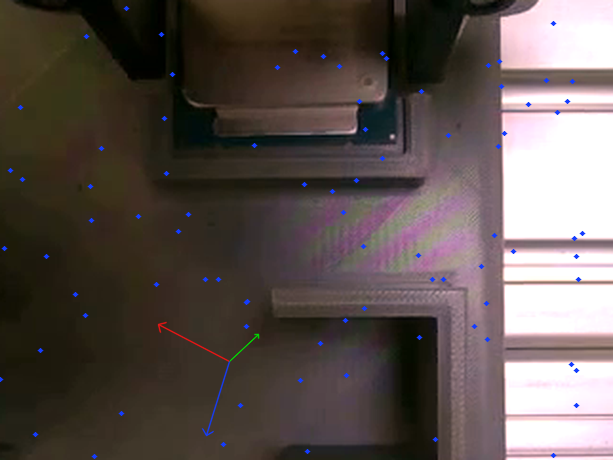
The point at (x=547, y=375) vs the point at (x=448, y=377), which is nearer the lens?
the point at (x=448, y=377)

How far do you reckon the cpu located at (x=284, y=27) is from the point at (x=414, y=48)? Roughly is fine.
3 centimetres

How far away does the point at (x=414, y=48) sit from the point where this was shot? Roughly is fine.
14 centimetres

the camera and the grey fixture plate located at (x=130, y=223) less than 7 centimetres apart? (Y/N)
N

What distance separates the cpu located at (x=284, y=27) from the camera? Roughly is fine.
15 centimetres

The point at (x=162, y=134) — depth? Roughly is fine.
16 centimetres

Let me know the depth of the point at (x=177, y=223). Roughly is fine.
17 centimetres

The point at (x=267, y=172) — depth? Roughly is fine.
16 centimetres

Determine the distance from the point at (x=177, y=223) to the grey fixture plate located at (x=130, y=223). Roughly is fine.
1 centimetre

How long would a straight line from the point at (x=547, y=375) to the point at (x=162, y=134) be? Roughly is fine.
10 centimetres

